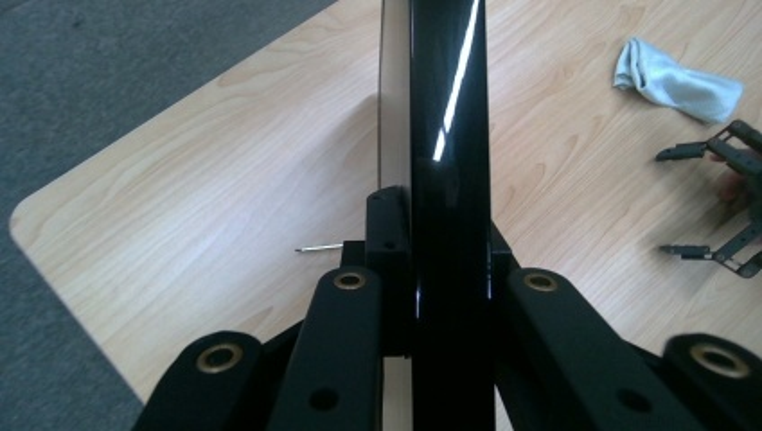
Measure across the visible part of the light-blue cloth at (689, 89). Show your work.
Real size ≈ 12.9 cm
Edge pixels: (618, 59), (734, 108)
Size in pixels = sqrt((734 - 618)^2 + (108 - 59)^2) = 126 px
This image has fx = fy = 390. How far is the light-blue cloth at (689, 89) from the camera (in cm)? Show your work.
Depth = focal length * real size / size in pixels = 390 * 12.9 / 126 = 39.9 cm
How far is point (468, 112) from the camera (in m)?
0.079
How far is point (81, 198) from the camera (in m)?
0.326
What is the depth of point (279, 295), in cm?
34.5
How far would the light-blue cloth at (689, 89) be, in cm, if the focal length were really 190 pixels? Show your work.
Depth = focal length * real size / size in pixels = 190 * 12.9 / 126 = 19.5 cm
